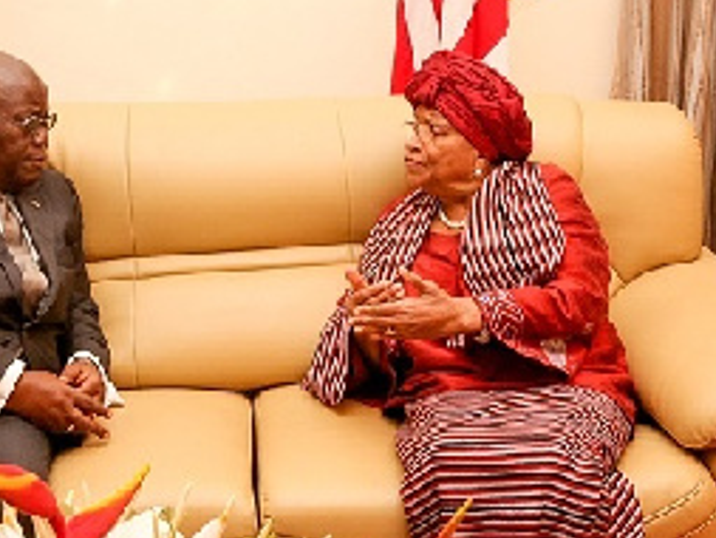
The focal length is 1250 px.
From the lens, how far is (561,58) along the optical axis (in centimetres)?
333

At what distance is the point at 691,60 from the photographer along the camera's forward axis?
128 inches

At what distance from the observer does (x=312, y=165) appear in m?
2.60

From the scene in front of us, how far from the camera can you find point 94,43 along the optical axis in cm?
318

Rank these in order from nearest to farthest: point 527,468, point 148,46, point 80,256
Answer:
1. point 527,468
2. point 80,256
3. point 148,46

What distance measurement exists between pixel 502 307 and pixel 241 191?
64 cm

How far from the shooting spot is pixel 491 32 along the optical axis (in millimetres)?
2959

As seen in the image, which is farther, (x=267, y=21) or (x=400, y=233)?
(x=267, y=21)

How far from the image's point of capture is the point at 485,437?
2.09m

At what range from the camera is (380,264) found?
95.2 inches

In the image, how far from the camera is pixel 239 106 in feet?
8.78

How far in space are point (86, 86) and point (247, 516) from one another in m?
1.56

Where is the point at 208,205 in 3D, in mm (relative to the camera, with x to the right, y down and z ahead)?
(-310, -132, 2568)

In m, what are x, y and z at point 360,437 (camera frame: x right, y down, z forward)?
(0.00, 0.30, 2.27)

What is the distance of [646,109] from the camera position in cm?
273

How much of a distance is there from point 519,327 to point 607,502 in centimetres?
36

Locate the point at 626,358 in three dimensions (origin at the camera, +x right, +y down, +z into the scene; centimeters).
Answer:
(52, 17, 245)

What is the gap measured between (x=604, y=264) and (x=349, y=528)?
29.0 inches

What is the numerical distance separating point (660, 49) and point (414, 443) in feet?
5.24

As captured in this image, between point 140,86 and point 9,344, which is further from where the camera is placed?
point 140,86

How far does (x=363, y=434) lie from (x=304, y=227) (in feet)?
1.72

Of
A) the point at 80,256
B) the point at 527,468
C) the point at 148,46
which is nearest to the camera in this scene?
the point at 527,468

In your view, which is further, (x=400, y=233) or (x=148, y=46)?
(x=148, y=46)
